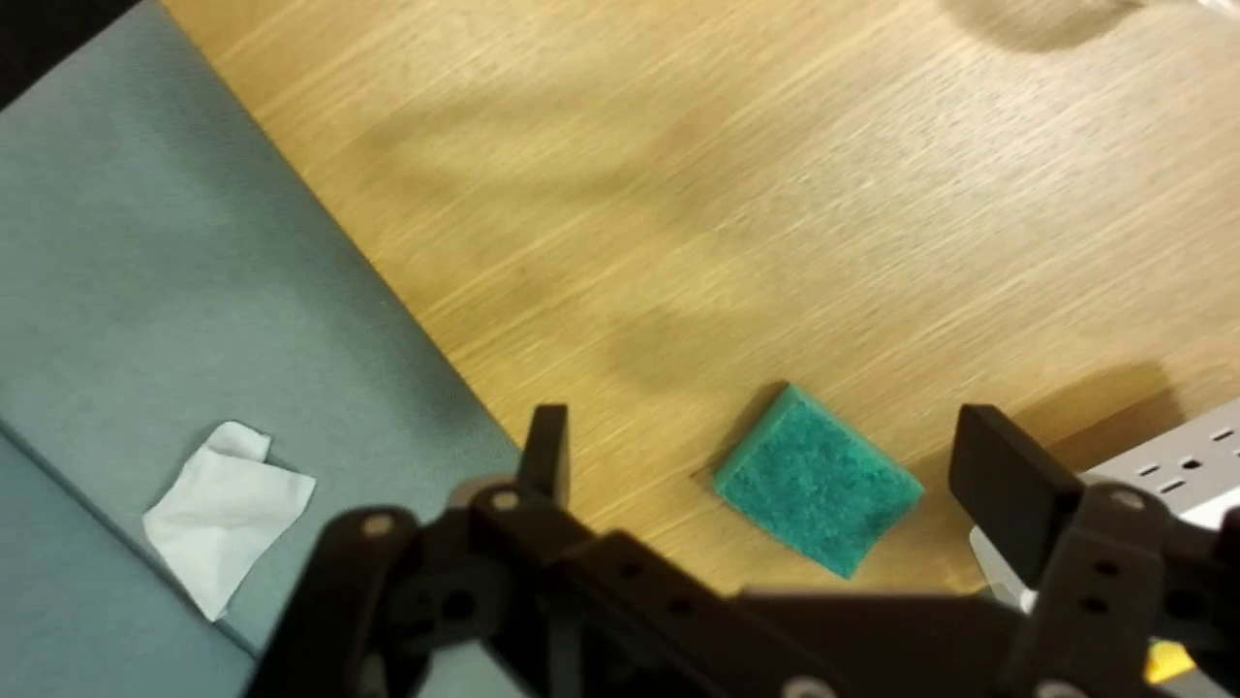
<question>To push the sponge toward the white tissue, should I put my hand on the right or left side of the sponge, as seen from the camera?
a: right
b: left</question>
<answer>a</answer>
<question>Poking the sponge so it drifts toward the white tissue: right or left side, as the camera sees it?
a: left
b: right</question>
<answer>b</answer>
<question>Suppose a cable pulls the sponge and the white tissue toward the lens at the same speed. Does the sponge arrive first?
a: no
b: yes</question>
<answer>b</answer>
